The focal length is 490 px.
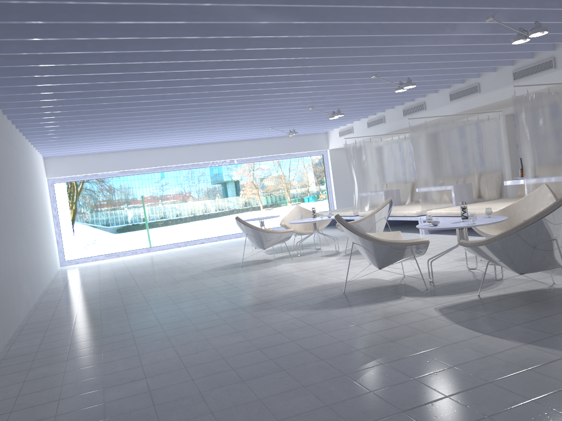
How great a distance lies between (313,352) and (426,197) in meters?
5.79

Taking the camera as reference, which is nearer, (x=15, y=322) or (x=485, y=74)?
(x=15, y=322)

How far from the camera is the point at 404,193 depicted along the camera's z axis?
10763mm

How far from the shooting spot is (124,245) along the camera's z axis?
512 inches

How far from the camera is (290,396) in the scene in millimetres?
2492

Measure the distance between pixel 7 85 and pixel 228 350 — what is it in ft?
11.9

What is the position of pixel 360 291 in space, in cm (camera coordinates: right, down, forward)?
(76, 77, 462)

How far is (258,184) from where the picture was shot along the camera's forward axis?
47.1 ft

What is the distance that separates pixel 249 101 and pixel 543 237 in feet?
17.1

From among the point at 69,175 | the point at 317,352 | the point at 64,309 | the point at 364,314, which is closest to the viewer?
the point at 317,352

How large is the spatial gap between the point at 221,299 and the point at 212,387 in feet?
7.79

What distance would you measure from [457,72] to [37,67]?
572 centimetres

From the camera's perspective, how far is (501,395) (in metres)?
2.20

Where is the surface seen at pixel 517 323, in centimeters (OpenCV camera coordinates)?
(153, 73, 314)

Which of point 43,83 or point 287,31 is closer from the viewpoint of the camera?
point 287,31

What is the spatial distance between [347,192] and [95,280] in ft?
24.6

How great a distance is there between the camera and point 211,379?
2.87m

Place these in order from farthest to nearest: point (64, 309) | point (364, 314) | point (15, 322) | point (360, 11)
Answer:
point (64, 309)
point (15, 322)
point (360, 11)
point (364, 314)

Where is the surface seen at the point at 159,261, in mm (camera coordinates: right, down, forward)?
(-2375, 992, 9510)

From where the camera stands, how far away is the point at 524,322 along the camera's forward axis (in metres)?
3.15

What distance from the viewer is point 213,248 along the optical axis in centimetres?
1058

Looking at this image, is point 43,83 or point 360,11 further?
point 43,83

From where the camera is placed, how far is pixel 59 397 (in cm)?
290
